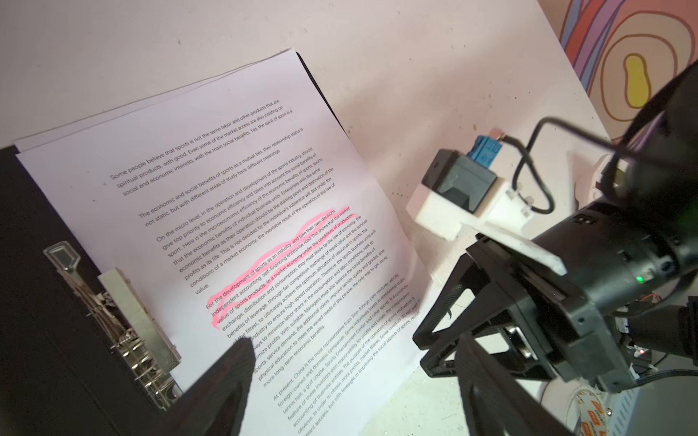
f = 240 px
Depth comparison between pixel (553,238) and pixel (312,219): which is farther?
It's pixel (312,219).

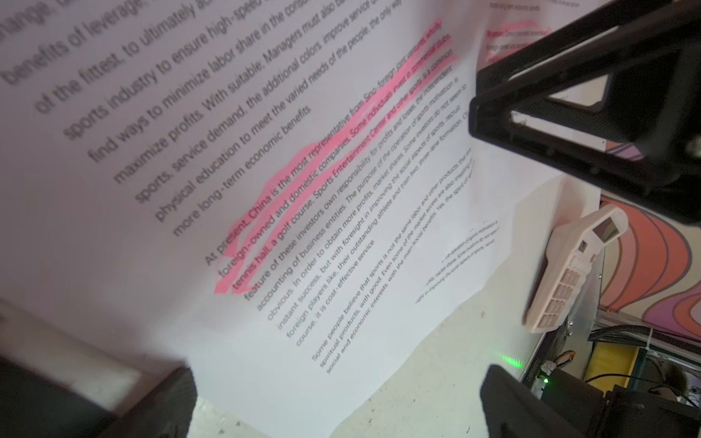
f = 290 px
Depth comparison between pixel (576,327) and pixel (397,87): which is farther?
It's pixel (576,327).

